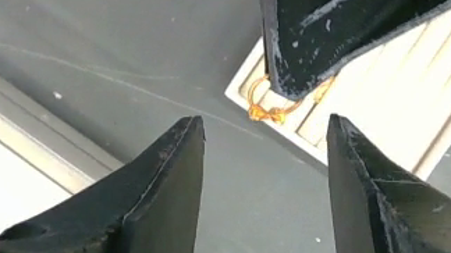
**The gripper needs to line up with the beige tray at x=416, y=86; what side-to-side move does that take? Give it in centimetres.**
About 9.8 centimeters right.

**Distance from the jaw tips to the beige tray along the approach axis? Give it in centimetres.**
I'd say 13.0 centimeters.

